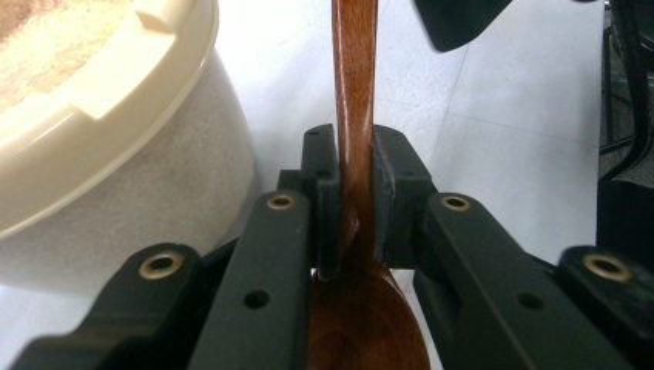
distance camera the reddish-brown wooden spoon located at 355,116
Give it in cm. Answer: I'd say 9.0 cm.
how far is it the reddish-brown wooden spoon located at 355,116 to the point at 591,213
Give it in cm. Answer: They're about 21.0 cm apart.
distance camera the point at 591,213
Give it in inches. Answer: 8.5 in or so.
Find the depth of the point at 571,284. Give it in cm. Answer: The camera is 6.1 cm from the point at 571,284.
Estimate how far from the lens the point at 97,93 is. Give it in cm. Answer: About 10.9 cm.
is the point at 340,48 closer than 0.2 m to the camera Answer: Yes
